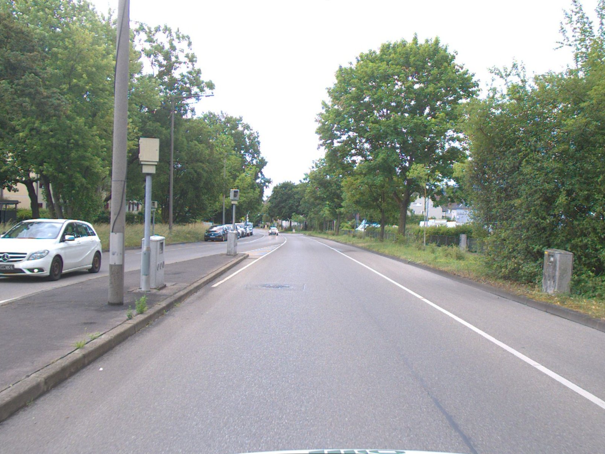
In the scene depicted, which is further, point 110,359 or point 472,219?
point 472,219

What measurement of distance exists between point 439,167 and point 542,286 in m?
26.8

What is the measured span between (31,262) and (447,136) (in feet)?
94.4

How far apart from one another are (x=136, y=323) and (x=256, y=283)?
7047mm

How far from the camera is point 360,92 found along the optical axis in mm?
40004

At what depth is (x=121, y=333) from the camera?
7845mm

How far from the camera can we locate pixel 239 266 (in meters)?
21.3

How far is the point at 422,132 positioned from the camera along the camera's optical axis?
42.8 metres

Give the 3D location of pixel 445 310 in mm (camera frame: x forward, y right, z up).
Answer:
(11277, 2657, -1478)

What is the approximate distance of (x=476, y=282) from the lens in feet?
53.8

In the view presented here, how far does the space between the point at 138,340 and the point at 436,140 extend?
33388 mm

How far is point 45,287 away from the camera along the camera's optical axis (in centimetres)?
1417

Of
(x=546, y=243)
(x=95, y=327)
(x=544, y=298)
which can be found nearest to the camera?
(x=95, y=327)

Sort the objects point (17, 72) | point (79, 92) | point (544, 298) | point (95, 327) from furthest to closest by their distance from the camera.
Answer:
point (79, 92), point (17, 72), point (544, 298), point (95, 327)

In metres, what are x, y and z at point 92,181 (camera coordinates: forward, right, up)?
(37.93, -12.84, 2.68)

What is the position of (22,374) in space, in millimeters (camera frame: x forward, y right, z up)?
(5657, -2544, -1280)

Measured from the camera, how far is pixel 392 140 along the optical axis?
38137 mm

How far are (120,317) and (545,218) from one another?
10727 mm

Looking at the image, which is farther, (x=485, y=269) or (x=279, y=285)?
(x=485, y=269)

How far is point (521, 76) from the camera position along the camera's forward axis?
14109 mm

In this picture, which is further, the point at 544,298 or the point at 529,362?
the point at 544,298

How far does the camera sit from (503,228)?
18.4 m

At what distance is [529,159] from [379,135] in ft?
90.3
